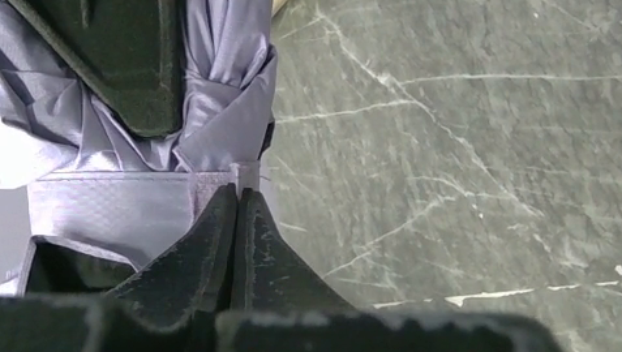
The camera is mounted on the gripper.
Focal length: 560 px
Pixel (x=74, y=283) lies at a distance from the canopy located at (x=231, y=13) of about eight centimetres.
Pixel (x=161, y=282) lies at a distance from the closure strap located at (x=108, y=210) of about seven centimetres.
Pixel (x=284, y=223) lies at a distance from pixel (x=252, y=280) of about seventy-one centimetres.
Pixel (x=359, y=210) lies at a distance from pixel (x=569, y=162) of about twenty-six centimetres.
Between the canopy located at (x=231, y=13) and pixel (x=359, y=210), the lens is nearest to the canopy located at (x=231, y=13).
